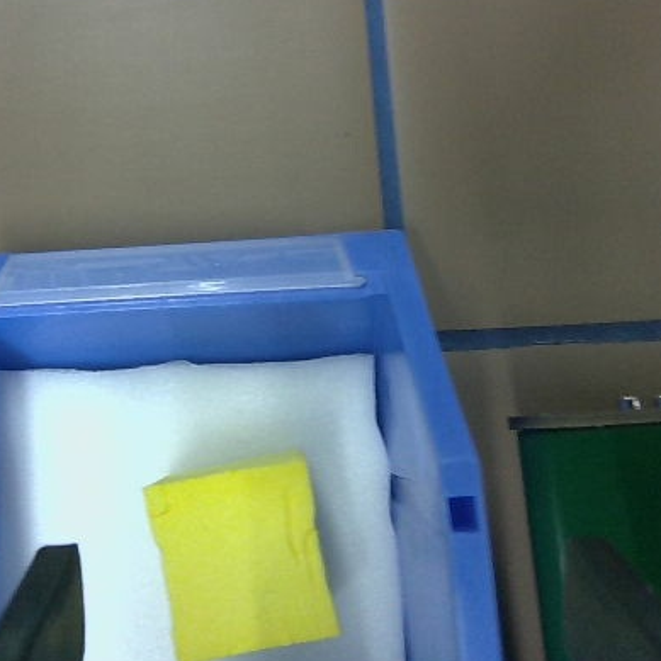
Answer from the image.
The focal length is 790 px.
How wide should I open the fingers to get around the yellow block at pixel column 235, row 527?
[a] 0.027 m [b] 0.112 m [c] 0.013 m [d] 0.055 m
[d] 0.055 m
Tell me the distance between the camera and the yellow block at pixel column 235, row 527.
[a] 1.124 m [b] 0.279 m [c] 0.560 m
[b] 0.279 m
